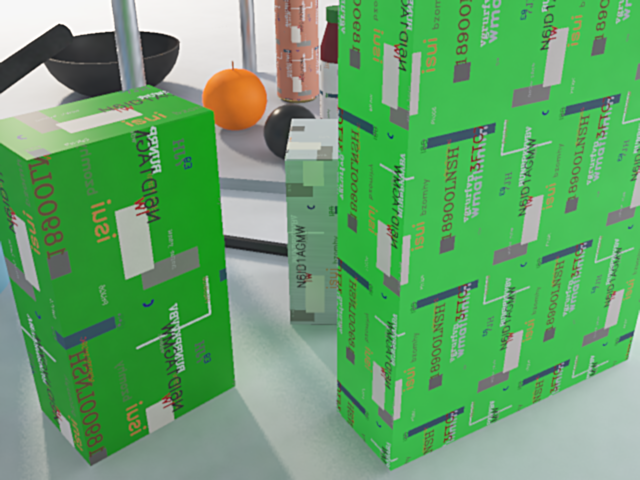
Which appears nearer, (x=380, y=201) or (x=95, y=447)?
(x=380, y=201)

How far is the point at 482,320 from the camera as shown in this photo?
1.258 ft

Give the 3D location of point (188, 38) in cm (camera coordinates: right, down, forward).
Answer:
(-22.8, -34.9, 127.6)

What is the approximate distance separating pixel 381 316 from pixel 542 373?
0.424 feet

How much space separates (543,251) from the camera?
1.266ft

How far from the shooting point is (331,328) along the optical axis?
51.4 cm

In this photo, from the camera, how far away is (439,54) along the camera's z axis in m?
0.30

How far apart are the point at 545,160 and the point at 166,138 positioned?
185mm

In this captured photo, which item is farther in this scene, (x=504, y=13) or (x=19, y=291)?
(x=19, y=291)

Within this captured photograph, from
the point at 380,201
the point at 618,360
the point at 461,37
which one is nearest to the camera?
the point at 461,37

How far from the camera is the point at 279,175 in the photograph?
2.358 ft

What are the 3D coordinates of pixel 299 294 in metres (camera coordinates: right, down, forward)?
(-0.014, 0.037, 0.506)

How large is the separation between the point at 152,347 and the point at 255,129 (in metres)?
0.47

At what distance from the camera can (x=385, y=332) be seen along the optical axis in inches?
14.34

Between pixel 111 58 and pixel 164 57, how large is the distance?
15.6 centimetres

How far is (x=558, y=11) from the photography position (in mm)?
321

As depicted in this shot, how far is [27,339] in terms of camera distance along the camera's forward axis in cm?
41.2
